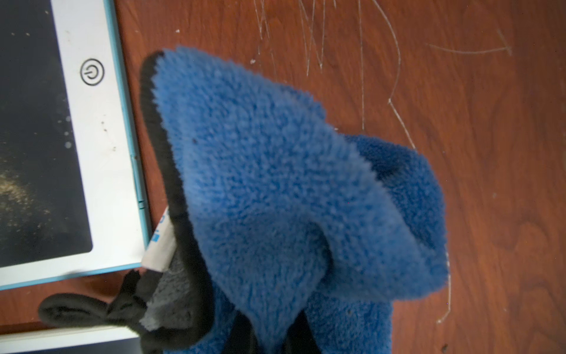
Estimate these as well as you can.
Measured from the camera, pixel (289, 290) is 7.2 cm away.
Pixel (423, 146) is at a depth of 10.5 cm.
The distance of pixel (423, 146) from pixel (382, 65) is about 4.5 cm.
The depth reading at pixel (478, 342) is 10.7 cm.
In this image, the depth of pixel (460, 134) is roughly 10.5 cm.
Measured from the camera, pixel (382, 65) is 10.4 cm away.
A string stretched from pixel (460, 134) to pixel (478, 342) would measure 10.6 cm.
